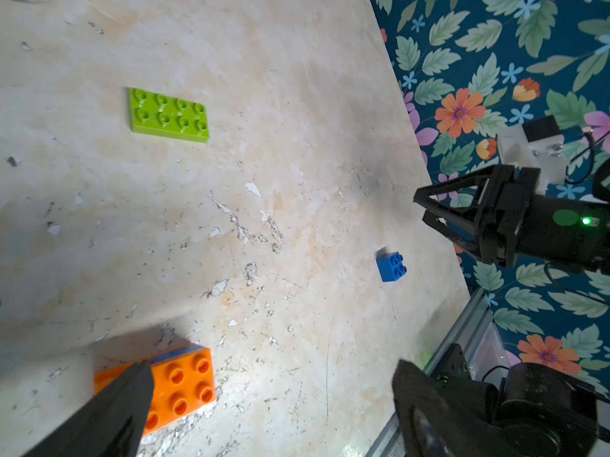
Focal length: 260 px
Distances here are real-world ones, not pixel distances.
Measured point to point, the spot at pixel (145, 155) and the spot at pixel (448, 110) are 25in apart.
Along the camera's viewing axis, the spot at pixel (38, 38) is 6in out.
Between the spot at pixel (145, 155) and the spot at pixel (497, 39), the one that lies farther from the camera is the spot at pixel (497, 39).
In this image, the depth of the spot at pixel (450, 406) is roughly 3in.
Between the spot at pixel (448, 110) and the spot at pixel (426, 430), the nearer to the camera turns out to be the spot at pixel (426, 430).
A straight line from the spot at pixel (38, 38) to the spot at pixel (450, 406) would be 12in long.
